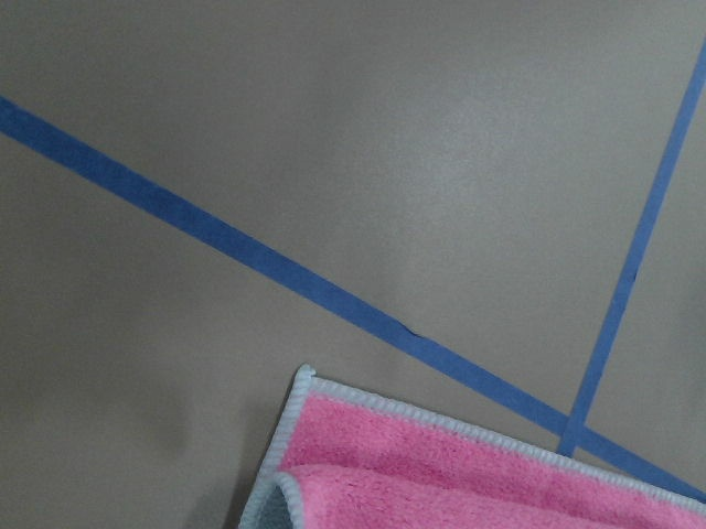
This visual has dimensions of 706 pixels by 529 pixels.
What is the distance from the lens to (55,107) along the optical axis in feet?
0.555

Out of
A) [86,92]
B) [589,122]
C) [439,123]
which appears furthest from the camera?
[589,122]

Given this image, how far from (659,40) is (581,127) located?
0.075m

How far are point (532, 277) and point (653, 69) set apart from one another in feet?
0.442

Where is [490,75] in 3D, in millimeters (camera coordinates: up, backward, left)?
(86, -231, -62)

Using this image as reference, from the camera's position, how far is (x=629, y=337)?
0.254 m

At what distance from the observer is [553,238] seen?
240 mm

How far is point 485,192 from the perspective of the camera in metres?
0.228

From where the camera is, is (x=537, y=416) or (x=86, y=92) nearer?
(x=86, y=92)

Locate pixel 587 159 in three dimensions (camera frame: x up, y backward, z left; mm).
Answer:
(52, -249, -114)

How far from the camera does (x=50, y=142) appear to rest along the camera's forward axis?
0.168m

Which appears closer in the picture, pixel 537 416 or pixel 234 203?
pixel 234 203

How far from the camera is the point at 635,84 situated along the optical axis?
26.2 cm

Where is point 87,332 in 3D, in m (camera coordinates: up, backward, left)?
(-0.022, -0.170, 0.088)

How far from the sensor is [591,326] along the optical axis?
0.246m

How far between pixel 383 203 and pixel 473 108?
6.3 centimetres

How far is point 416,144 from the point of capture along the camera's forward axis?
0.710ft

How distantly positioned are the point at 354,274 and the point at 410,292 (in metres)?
0.026

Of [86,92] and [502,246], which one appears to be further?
[502,246]

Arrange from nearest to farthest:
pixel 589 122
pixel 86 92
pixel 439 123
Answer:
1. pixel 86 92
2. pixel 439 123
3. pixel 589 122

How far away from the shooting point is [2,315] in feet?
0.531

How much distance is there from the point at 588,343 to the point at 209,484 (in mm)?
180

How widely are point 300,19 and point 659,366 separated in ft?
0.782
